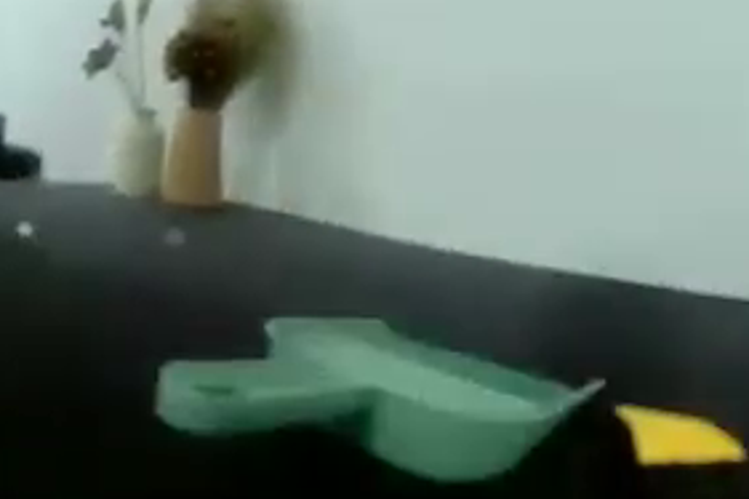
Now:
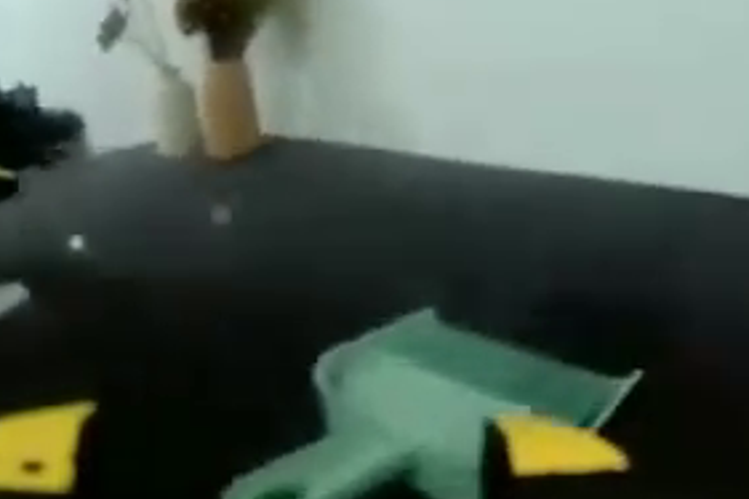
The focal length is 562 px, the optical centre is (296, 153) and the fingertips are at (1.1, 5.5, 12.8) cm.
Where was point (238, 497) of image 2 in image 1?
[177, 379]
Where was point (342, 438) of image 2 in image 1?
[286, 368]
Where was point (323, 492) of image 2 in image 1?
[270, 397]
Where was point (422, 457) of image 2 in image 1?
[379, 398]
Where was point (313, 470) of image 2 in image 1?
[259, 380]
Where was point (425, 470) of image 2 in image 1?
[381, 412]
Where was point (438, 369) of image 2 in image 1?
[389, 353]
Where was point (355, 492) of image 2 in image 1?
[302, 412]
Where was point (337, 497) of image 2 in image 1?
[281, 409]
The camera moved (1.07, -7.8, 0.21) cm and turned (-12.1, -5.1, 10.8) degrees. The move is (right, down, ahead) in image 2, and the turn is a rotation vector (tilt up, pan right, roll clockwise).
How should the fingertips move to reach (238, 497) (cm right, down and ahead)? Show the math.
Same point in image 1: (177, 379)
Lens distortion: too large to triangulate
Estimated depth ≈ 16.7 cm
Right of the camera ≈ -2.0 cm
Down from the camera ≈ 11.9 cm
From the fingertips = (right, down, depth) - fingertips = (-2.0, 11.9, 16.7) - (1.1, 5.5, 12.8) = (-3.1, 6.4, 3.9) cm
Would the fingertips close on that exact spot? no
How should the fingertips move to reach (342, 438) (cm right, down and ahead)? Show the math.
Same point in image 1: (286, 368)
Lens distortion: too large to triangulate
Estimated depth ≈ 20.3 cm
Right of the camera ≈ 1.8 cm
Down from the camera ≈ 11.4 cm
From the fingertips = (right, down, depth) - fingertips = (1.8, 11.4, 20.3) - (1.1, 5.5, 12.8) = (0.7, 5.9, 7.5) cm
Would the fingertips close on that exact spot? no
